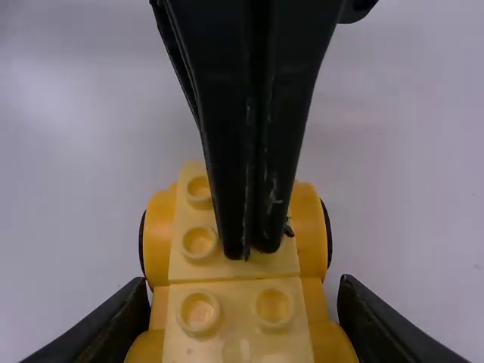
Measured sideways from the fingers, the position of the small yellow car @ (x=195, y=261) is 1.2 centimeters to the left.
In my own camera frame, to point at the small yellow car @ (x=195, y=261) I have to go up.
